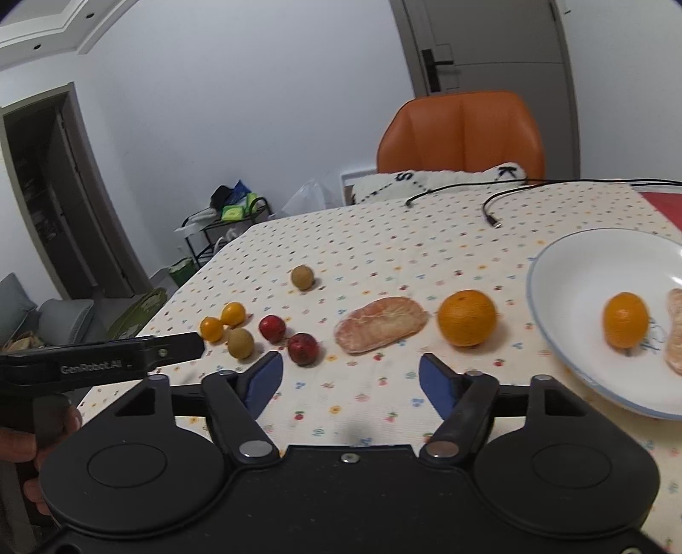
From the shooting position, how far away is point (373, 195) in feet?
2.73

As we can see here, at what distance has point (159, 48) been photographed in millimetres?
1435

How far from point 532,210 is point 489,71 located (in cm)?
136.3

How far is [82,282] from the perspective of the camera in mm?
2664

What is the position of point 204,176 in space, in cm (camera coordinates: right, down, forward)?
(-99.5, -71.7, 193.5)

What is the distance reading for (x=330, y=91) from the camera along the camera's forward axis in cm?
149.2

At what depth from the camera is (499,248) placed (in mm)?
313

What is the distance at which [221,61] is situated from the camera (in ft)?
4.81

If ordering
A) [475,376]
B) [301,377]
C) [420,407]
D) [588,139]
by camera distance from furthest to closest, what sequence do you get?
[588,139]
[301,377]
[420,407]
[475,376]

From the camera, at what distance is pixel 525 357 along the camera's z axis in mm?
193

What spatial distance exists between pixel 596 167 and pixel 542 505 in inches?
68.08

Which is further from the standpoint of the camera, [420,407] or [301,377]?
[301,377]

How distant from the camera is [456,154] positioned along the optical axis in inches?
31.92

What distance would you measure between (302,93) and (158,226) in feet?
5.34

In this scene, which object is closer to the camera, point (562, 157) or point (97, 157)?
point (562, 157)

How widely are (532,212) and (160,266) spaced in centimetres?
291.2

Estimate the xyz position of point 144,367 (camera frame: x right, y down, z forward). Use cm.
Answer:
(-11.7, 4.9, 14.9)

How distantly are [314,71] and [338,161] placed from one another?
1.781 ft

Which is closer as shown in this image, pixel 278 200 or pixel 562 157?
pixel 562 157

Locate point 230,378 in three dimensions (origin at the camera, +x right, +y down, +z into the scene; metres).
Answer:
(-0.039, 0.031, 0.095)

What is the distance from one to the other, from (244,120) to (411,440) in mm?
1960

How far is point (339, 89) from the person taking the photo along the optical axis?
4.842ft

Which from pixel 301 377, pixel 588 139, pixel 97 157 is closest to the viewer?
pixel 301 377
